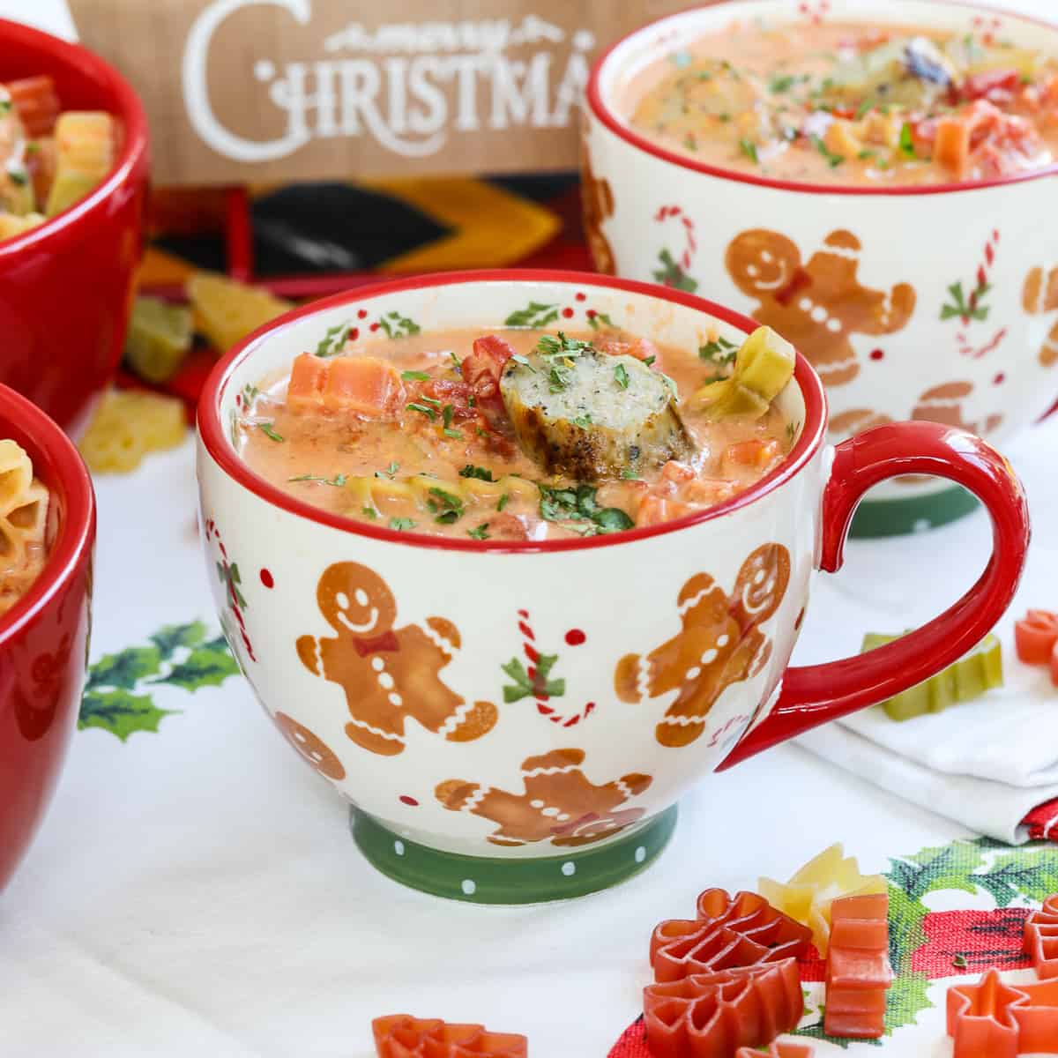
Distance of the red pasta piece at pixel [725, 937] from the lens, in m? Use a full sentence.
In this image, the depth of the red pasta piece at pixel [725, 937] is roughly 0.490 meters.
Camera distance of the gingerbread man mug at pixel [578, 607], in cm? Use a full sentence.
In camera coordinates, the gingerbread man mug at pixel [578, 607] has a depth of 45.6 centimeters.
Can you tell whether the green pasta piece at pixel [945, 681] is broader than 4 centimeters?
nope
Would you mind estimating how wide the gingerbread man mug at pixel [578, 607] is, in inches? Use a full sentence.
Edge to edge, the gingerbread man mug at pixel [578, 607] spans 4.2 inches.
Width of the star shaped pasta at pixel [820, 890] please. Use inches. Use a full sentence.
The star shaped pasta at pixel [820, 890] is approximately 0.8 inches in width.
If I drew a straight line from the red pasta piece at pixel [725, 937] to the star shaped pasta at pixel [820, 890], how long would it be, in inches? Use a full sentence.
From the red pasta piece at pixel [725, 937] to the star shaped pasta at pixel [820, 890] it is 1.1 inches.
